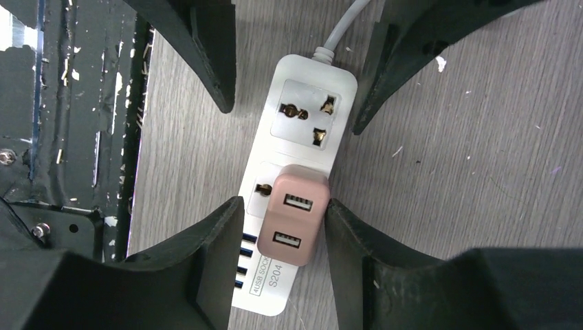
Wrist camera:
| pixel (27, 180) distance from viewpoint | 20 centimetres |
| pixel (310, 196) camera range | 13 centimetres |
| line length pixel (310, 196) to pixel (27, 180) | 20 centimetres |
